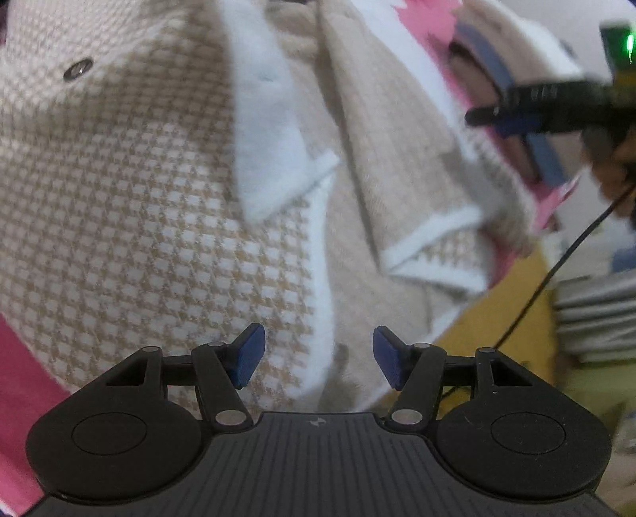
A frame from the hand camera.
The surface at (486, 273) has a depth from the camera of 234 millimeters.
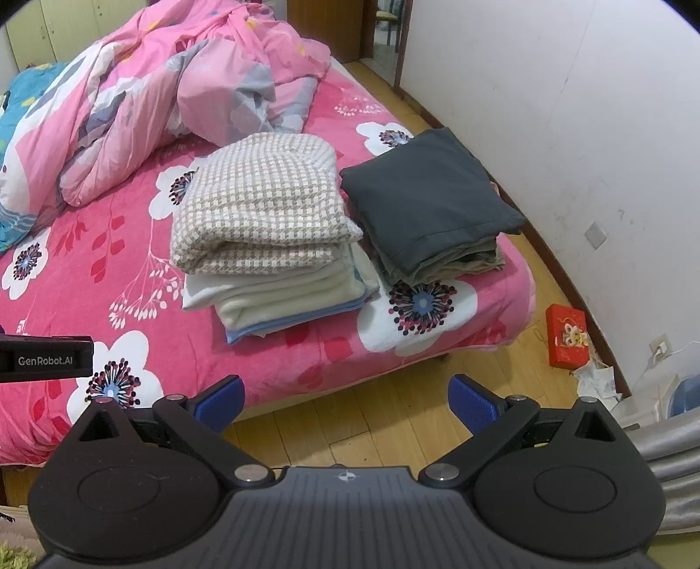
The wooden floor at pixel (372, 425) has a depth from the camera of 951 millimeters.
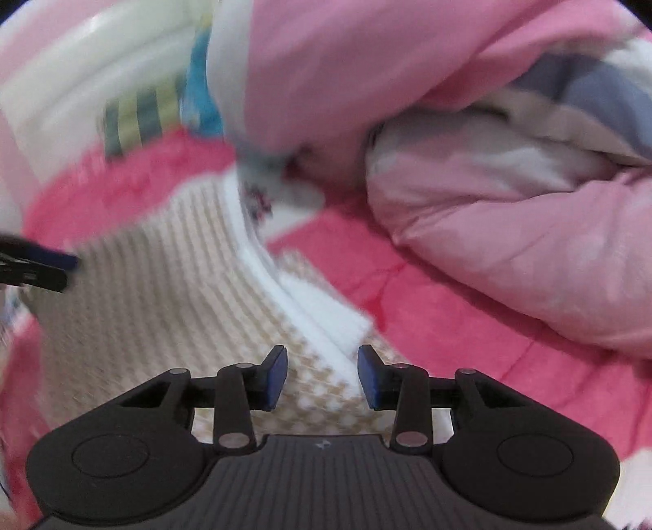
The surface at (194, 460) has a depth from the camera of 48 millimeters.
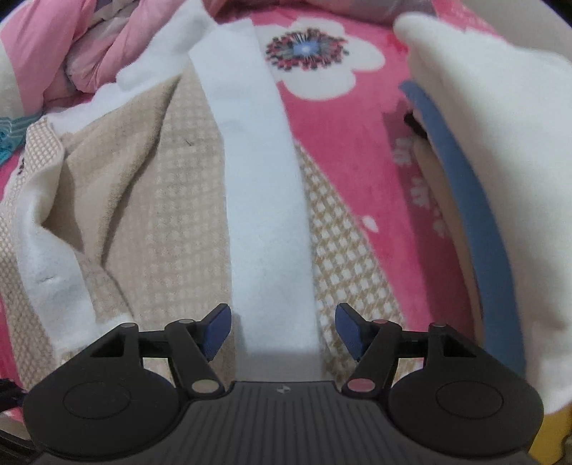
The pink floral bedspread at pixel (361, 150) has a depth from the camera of 228 millimeters.
